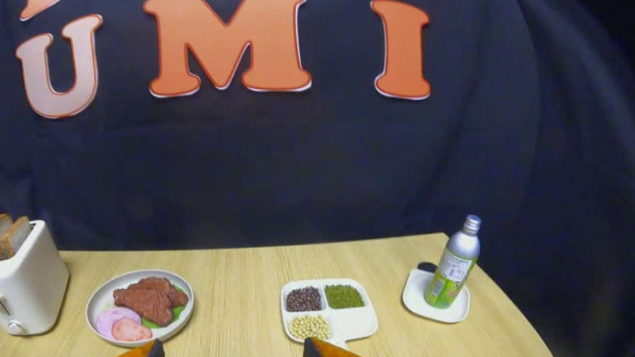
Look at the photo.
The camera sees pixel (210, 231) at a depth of 29 inches.
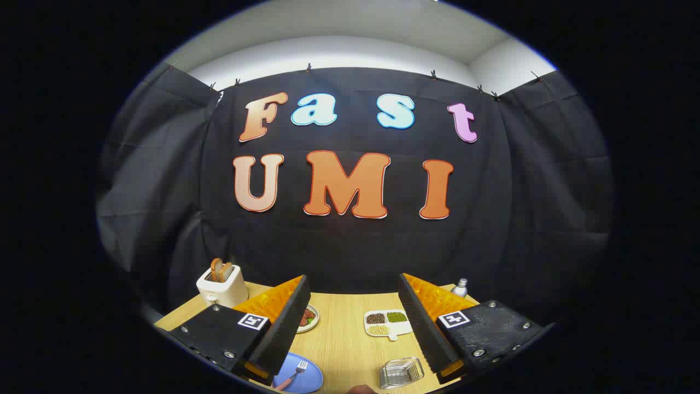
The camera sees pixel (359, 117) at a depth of 29 inches.
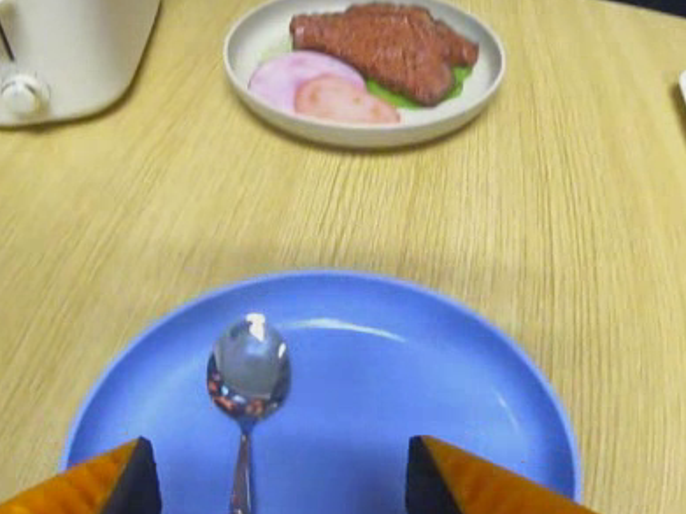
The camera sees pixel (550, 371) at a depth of 10 inches.
